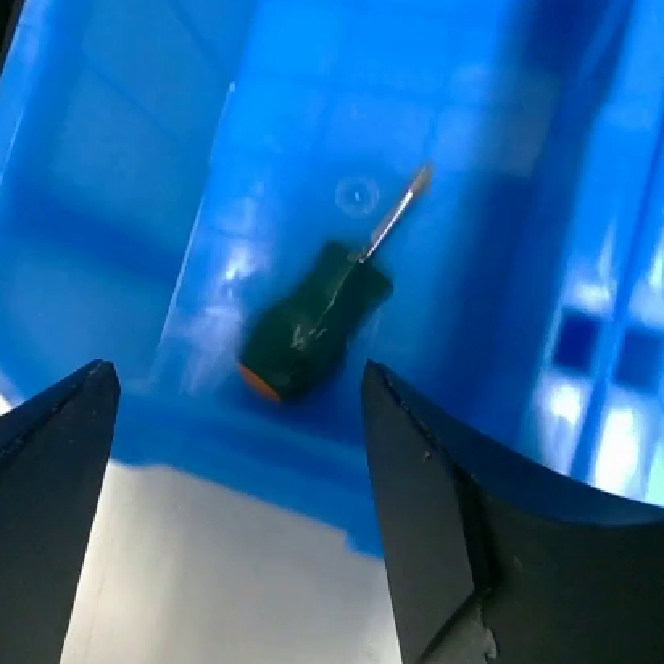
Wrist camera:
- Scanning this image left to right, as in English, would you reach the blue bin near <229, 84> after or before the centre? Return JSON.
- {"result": "before"}
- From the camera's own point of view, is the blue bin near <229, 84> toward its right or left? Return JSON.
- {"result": "left"}
